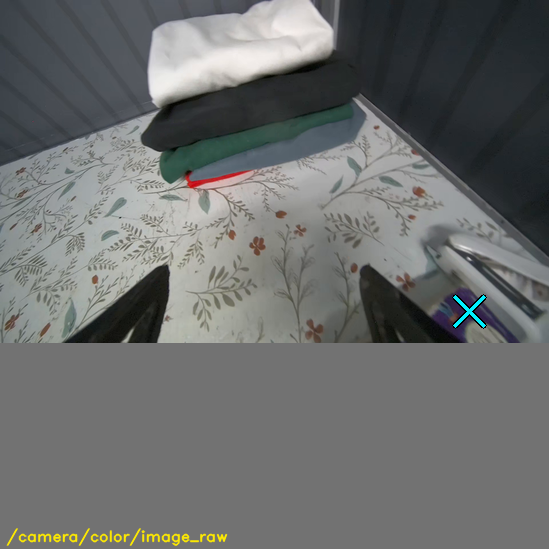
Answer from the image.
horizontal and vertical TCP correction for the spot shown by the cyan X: Right by 0.13 meters; down by 0.05 meters.
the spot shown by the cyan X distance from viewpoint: 0.12 meters.
